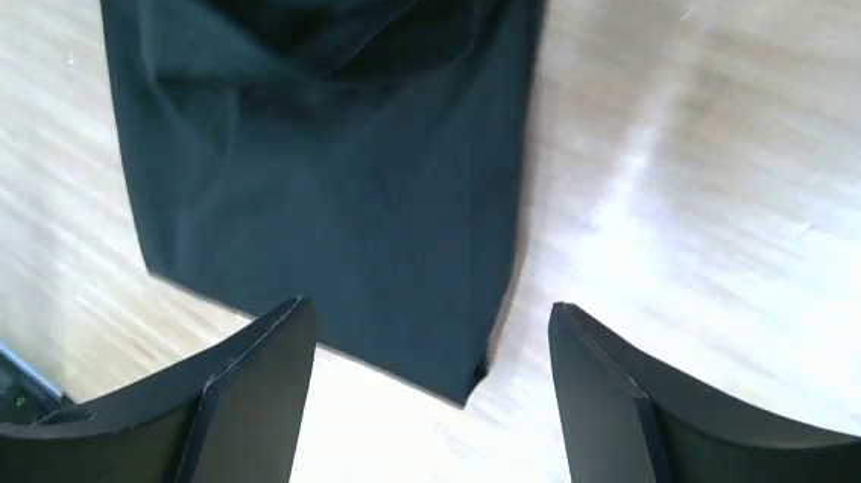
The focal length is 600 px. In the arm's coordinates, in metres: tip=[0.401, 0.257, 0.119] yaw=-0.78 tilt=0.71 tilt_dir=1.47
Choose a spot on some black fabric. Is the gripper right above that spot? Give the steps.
Black fabric: at (321, 35)
Going straight down, the gripper lands at: (556, 209)
Offset right in the picture ≈ -0.090 m
Offset up in the picture ≈ 0.064 m
Picture right, in the arm's axes = (cos(yaw), sin(yaw)) = (cos(-0.78), sin(-0.78)) = (0.711, -0.703)
Picture up, in the arm's axes = (-sin(yaw), cos(yaw)) = (0.703, 0.711)
Move = offset right × picture right + offset up × picture up = -0.090 × (0.711, -0.703) + 0.064 × (0.703, 0.711) = (-0.019, 0.109) m
Target = tip + move = (0.401, 0.257) + (-0.019, 0.109) = (0.382, 0.366) m
Length of the move = √((-0.019)² + 0.109²) = 0.111 m
Lined up (within 0.02 m)? 0.111 ≥ 0.02, so no
